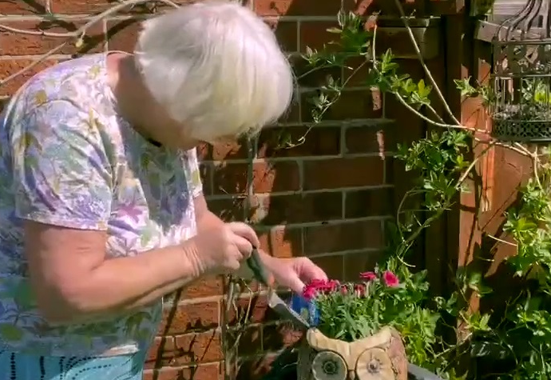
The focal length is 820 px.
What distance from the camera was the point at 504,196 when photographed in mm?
2584

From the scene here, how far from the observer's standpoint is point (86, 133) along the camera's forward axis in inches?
56.6

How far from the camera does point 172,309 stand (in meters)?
2.44

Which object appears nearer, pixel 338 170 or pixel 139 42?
pixel 139 42

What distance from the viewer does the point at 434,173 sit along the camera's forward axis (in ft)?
8.06

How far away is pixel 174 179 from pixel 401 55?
1074 mm

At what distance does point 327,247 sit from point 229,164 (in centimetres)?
42

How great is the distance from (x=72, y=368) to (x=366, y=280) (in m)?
1.01

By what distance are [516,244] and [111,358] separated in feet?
4.76

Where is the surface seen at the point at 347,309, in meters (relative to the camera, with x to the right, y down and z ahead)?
(0.17, 0.27, 1.87)

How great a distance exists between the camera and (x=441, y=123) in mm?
2444

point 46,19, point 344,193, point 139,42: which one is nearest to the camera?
point 139,42

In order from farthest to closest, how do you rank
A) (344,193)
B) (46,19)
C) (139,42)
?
(344,193)
(46,19)
(139,42)

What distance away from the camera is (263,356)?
8.45ft

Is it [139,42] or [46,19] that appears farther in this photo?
[46,19]

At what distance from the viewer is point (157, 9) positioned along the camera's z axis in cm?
228

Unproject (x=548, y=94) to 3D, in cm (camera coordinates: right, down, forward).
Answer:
(71, -25, 212)

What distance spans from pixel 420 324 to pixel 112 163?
1.23 metres

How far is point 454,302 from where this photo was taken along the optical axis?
8.32 feet

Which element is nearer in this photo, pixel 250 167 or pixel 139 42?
pixel 139 42

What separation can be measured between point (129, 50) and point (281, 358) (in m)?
0.94

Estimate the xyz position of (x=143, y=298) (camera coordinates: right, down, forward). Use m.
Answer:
(-0.24, 0.20, 1.51)

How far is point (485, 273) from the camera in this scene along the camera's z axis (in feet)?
8.61
